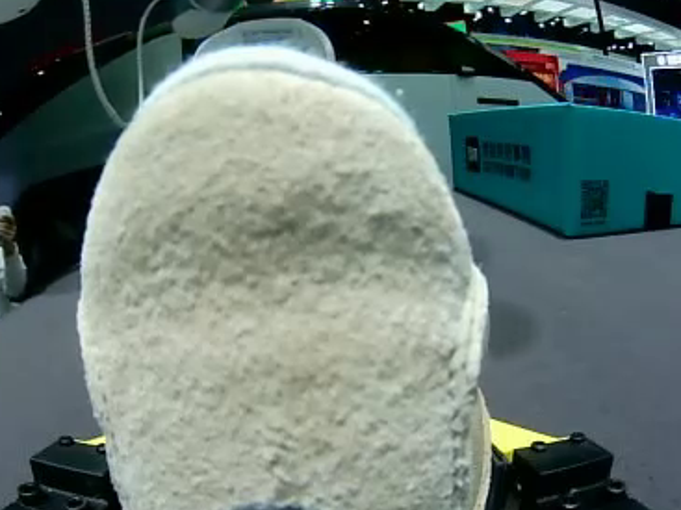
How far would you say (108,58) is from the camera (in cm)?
224.8

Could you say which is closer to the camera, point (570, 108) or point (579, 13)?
point (570, 108)

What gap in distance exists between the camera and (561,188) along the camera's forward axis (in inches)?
14.52

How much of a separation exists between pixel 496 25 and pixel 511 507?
6872 mm

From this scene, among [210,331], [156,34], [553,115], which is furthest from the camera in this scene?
[156,34]

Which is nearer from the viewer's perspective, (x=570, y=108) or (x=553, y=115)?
(x=570, y=108)

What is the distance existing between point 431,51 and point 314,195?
278.4 centimetres

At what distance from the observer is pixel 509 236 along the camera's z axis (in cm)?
39.6

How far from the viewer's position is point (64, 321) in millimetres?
290

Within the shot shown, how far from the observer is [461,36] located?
7.715 feet

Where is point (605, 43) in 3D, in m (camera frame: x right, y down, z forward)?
(4.886, -3.937, 5.215)

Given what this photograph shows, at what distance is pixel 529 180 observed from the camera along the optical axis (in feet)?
1.417

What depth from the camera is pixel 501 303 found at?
24.9cm

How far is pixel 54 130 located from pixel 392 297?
3.174 metres

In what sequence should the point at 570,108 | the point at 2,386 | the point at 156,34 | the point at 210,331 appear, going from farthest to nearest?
the point at 156,34 > the point at 570,108 > the point at 2,386 > the point at 210,331

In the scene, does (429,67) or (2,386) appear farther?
(429,67)

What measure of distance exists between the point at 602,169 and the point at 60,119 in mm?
3117

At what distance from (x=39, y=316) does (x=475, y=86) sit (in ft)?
9.036

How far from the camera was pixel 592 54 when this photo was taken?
17.319 feet

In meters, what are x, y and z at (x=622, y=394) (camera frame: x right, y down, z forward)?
(0.133, 0.062, 0.141)

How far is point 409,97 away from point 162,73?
1676 millimetres

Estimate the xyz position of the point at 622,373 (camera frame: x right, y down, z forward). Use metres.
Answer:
(0.144, 0.057, 0.155)

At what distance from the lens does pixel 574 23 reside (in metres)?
5.144
